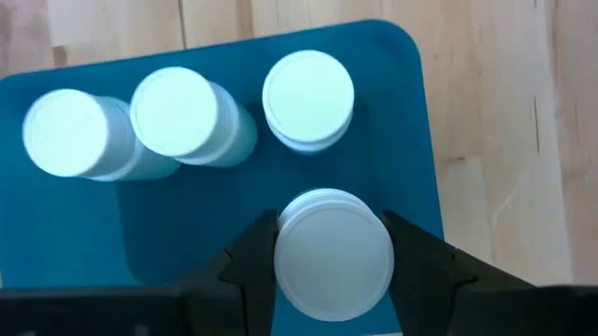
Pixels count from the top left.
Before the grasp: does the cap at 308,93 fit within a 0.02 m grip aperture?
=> No.
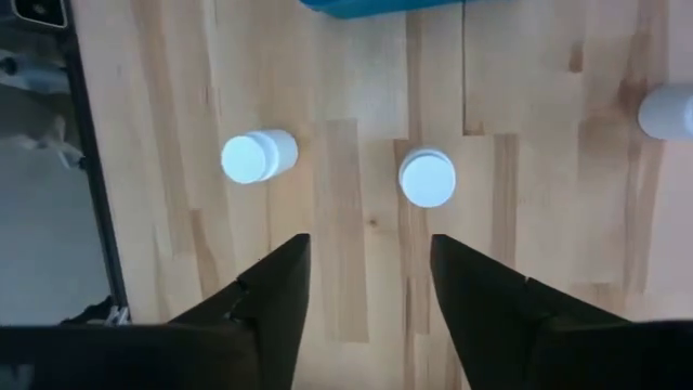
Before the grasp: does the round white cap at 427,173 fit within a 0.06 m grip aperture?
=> Yes.
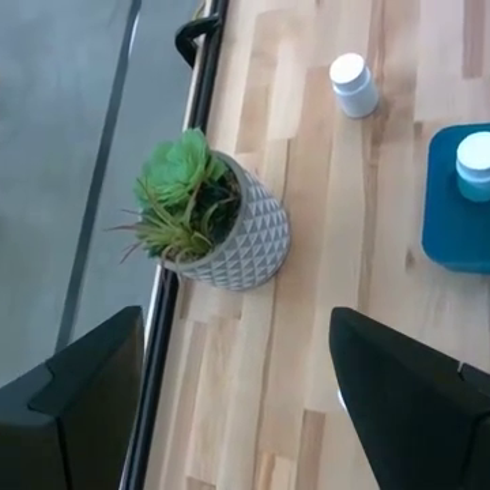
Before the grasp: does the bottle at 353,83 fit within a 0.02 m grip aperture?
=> No.
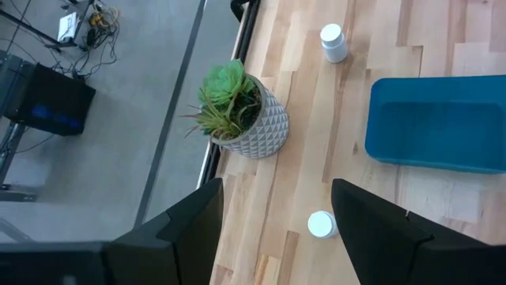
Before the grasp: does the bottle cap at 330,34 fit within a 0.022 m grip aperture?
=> No.
